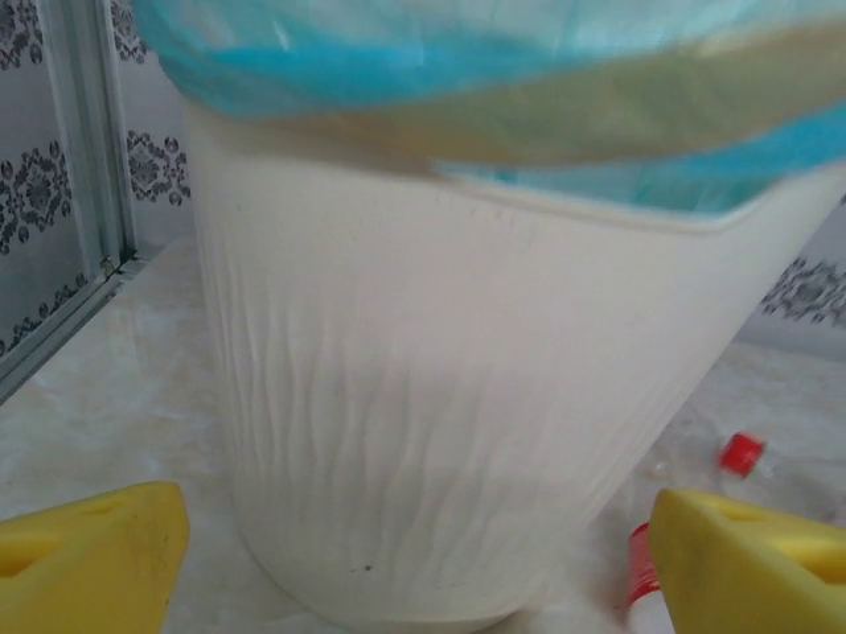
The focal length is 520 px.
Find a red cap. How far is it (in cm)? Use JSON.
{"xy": [743, 452], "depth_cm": 37.1}
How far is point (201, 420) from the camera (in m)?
0.353
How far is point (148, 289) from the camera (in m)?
0.467
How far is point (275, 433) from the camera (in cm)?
18.1
